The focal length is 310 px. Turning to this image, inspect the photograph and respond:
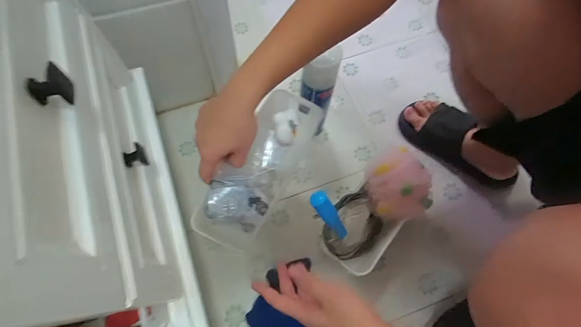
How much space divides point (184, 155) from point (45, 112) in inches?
17.60

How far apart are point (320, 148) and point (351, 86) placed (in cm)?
18.6

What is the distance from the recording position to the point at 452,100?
747 mm

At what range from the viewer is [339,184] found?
0.680m

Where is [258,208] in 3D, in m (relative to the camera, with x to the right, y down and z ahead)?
(-0.048, 0.068, 0.456)

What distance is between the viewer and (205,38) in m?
0.566

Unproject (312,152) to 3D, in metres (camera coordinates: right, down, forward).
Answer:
(0.049, -0.024, 0.703)

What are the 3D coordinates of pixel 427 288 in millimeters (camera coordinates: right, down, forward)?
(265, 244, 602)

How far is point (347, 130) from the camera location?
730 mm

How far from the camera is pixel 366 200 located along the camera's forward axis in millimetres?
545

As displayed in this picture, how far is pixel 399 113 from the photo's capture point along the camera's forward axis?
29.09 inches

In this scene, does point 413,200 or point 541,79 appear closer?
point 541,79

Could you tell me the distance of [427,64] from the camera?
31.42 inches

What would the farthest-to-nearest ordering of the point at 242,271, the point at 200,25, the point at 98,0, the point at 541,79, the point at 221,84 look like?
the point at 221,84 → the point at 242,271 → the point at 200,25 → the point at 98,0 → the point at 541,79

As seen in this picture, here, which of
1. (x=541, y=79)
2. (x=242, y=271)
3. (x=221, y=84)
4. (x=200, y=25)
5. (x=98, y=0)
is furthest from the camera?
(x=221, y=84)

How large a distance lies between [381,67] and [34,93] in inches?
28.66

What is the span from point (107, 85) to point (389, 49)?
670mm

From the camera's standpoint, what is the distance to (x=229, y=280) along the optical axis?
591 mm

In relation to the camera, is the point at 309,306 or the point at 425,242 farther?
the point at 425,242

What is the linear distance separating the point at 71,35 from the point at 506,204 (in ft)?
2.501

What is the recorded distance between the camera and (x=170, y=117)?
2.357 ft

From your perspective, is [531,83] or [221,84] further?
[221,84]

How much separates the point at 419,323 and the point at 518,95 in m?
0.442
